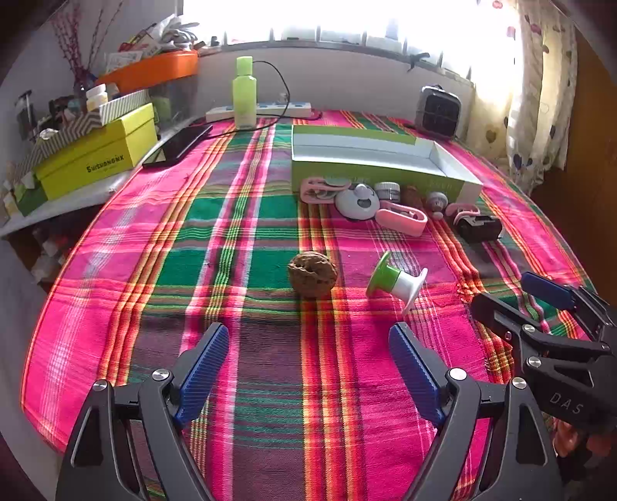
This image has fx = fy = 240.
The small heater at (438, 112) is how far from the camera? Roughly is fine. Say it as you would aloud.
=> Four hundred twenty-nine millimetres
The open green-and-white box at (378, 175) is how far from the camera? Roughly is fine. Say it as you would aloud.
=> Two hundred twenty-five millimetres
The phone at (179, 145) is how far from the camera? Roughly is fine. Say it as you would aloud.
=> Three hundred twenty-four millimetres
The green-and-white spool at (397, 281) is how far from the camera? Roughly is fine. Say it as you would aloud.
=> One hundred thirty-eight millimetres
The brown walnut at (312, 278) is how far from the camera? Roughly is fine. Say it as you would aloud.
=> One hundred forty-two millimetres
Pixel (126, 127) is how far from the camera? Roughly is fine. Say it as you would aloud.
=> Two hundred fifty-five millimetres
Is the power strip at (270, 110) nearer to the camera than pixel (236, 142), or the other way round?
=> Pixel (236, 142)
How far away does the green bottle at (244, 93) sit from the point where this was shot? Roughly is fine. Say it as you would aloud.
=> Three hundred fifty-two millimetres
